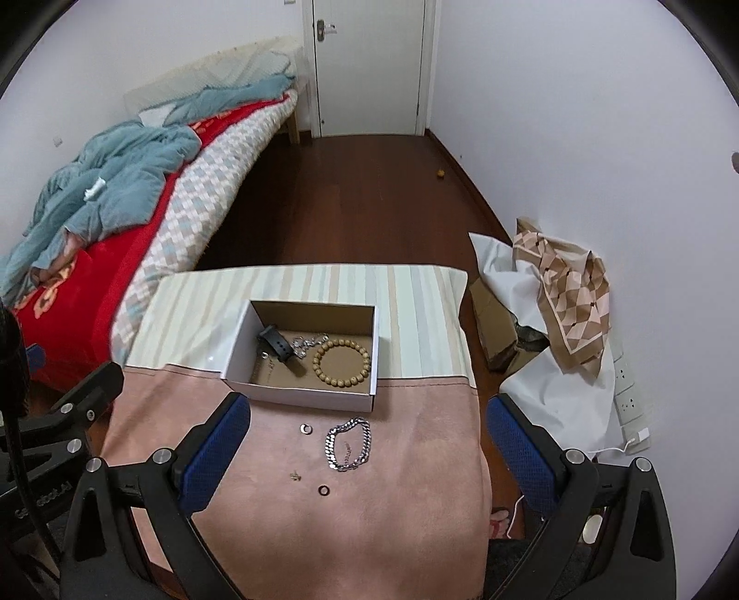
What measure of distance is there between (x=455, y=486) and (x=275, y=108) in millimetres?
1726

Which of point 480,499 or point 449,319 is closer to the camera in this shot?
point 480,499

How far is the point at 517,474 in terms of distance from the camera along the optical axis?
0.245 feet

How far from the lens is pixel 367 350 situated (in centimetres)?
40.3

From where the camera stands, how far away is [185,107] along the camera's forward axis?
4.230ft

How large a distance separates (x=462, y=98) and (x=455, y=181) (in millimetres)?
551

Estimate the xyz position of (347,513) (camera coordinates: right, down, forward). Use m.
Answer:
(-0.024, 0.236, 0.276)

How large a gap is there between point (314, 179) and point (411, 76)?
1.209 metres

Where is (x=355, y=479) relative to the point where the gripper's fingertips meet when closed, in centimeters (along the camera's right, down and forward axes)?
(-1.5, 16.3, 17.2)

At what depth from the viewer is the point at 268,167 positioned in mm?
1679

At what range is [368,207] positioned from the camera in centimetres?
136.4

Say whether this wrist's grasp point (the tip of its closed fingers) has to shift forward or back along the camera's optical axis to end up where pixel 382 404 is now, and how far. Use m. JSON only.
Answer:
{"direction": "forward", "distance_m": 0.230}

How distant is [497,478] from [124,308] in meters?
0.996

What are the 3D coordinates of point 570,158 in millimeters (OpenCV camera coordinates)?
(640, -492, 626)

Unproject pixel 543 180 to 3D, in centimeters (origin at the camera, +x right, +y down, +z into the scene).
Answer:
(63.5, -47.9, 79.8)

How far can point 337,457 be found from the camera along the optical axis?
1.043 ft

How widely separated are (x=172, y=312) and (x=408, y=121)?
228.9cm

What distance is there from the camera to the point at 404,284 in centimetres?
47.9

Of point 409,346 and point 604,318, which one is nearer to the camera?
point 409,346

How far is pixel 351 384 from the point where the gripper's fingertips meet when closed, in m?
0.249

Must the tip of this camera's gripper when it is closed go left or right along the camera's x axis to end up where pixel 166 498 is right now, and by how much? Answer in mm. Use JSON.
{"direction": "left", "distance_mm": 51}

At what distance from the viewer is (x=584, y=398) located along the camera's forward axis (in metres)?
0.578

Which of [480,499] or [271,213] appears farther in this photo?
[271,213]

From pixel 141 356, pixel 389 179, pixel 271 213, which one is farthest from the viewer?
pixel 389 179

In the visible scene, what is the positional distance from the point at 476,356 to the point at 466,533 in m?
0.692

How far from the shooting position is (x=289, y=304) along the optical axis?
14.60 inches

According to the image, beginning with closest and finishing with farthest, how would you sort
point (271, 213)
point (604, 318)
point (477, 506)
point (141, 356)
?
point (477, 506), point (141, 356), point (604, 318), point (271, 213)
